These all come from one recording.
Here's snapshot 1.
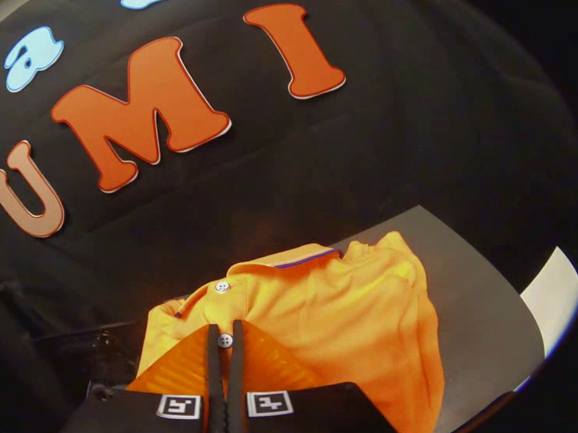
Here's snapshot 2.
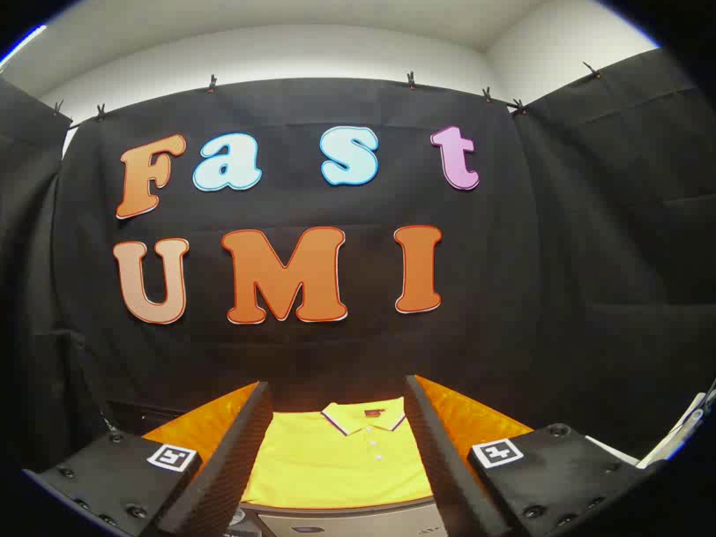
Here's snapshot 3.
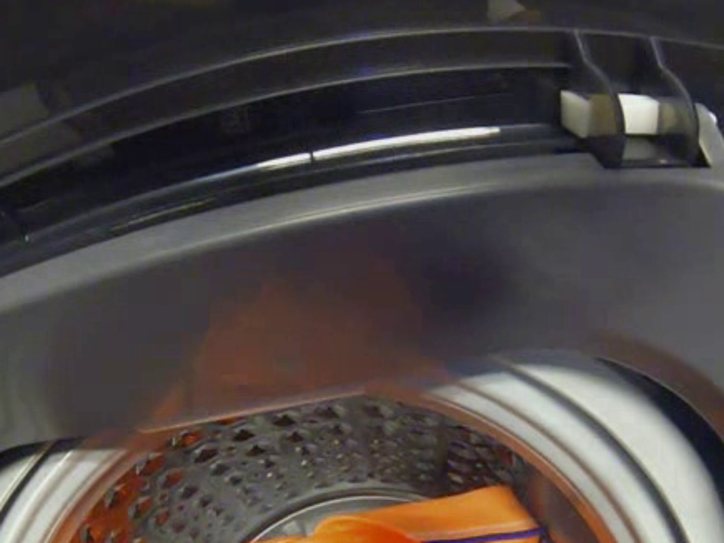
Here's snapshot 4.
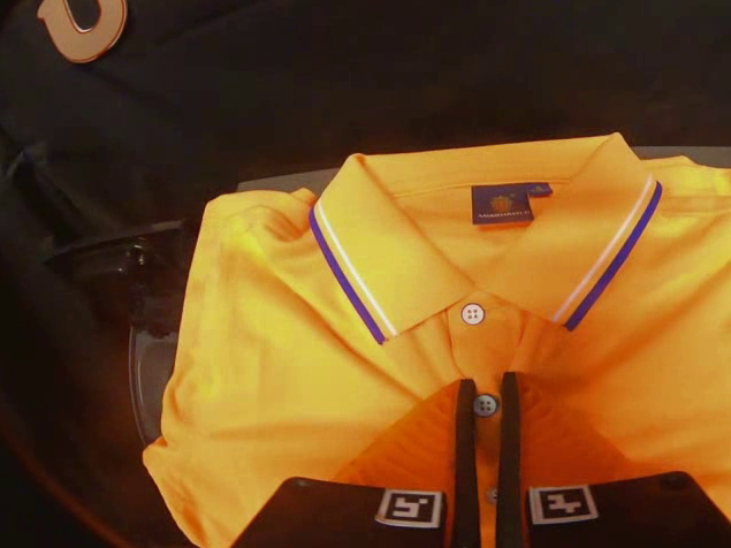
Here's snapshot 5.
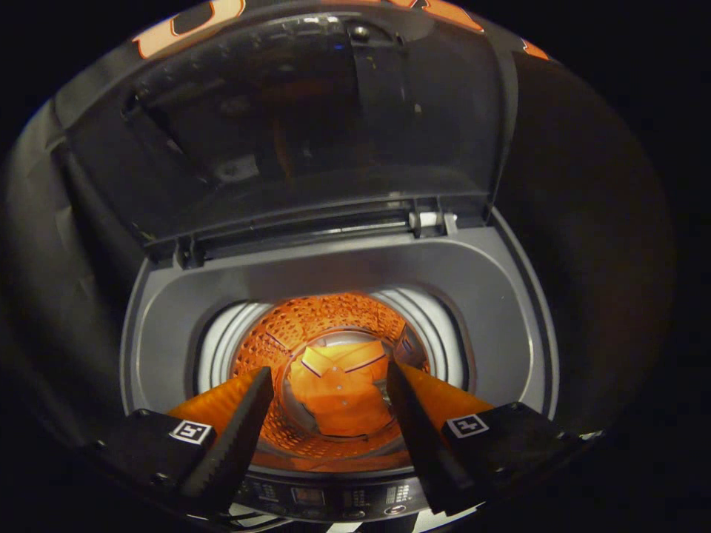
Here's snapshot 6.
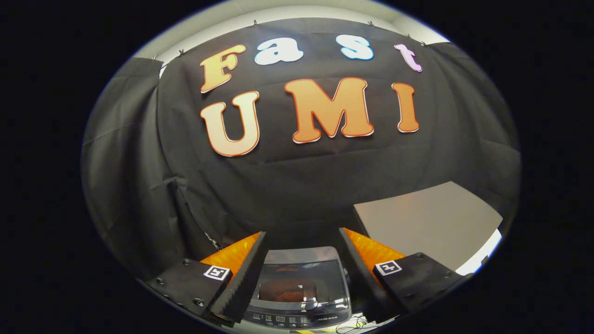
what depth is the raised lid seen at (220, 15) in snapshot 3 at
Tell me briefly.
Roughly 103 mm.
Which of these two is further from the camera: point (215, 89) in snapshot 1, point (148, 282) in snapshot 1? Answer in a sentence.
Point (148, 282) in snapshot 1 is further.
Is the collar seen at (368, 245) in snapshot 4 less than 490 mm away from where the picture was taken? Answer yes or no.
Yes.
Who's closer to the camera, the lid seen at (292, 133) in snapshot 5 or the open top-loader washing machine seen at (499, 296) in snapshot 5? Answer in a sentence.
The lid sits closer.
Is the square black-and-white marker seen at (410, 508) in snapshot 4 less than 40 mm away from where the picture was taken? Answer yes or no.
No.
